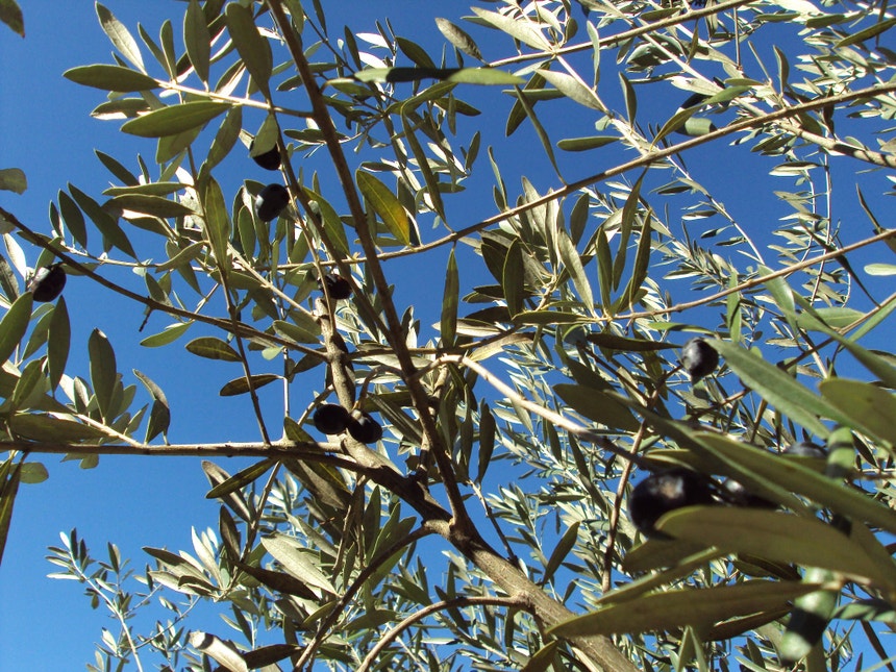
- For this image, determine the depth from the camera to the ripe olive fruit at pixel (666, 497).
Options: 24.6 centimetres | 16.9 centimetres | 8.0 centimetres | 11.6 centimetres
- 24.6 centimetres
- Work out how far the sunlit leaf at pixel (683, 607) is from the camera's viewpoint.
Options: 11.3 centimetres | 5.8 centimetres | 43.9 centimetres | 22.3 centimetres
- 22.3 centimetres
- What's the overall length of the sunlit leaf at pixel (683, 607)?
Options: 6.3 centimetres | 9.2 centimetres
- 6.3 centimetres
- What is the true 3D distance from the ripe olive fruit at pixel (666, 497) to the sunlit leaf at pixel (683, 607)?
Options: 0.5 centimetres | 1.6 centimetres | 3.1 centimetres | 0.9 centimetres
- 3.1 centimetres
